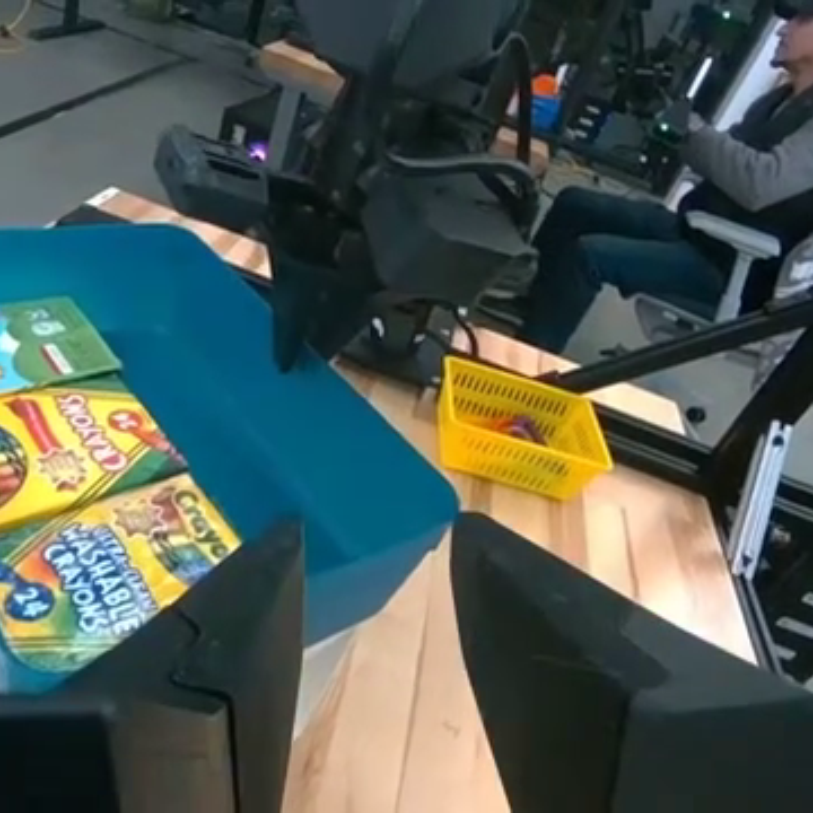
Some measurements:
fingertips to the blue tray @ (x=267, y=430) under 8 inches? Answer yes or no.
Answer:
no
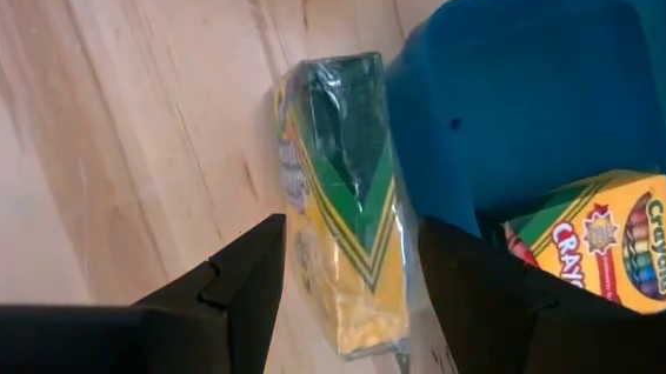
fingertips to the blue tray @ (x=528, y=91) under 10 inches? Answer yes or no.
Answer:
yes
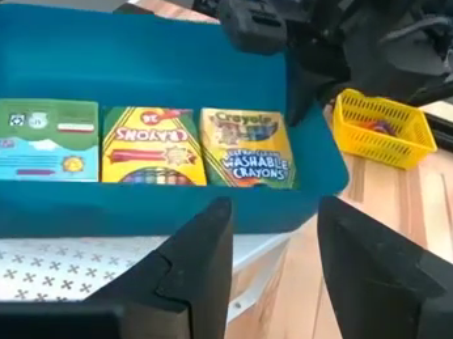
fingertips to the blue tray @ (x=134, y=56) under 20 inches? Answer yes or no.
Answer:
yes
